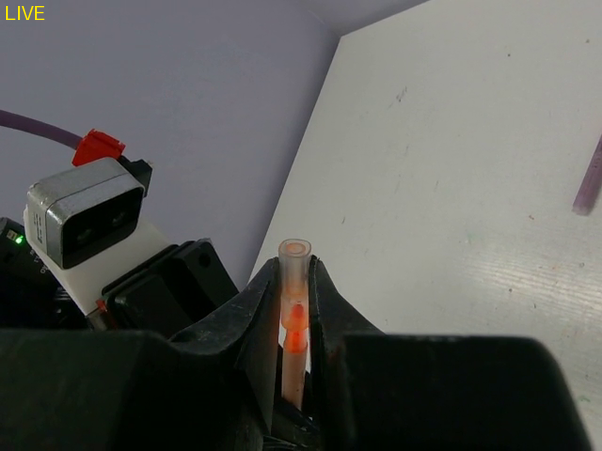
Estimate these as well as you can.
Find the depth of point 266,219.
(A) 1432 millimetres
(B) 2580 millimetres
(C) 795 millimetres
C
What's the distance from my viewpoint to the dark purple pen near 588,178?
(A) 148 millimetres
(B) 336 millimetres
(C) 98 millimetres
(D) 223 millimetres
B
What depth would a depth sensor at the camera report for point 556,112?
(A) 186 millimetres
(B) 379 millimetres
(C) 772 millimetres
B
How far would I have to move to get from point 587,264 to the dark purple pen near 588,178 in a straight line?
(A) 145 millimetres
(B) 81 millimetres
B
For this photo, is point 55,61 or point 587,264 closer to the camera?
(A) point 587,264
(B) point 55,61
A
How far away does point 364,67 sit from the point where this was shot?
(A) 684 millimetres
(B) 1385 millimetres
A
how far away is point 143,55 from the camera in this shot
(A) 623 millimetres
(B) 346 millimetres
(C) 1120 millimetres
A
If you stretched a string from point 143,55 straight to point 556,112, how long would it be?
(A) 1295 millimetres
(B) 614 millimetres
B
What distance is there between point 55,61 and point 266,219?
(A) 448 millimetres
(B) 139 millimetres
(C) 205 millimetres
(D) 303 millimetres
A
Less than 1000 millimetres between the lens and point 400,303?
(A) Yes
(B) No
A
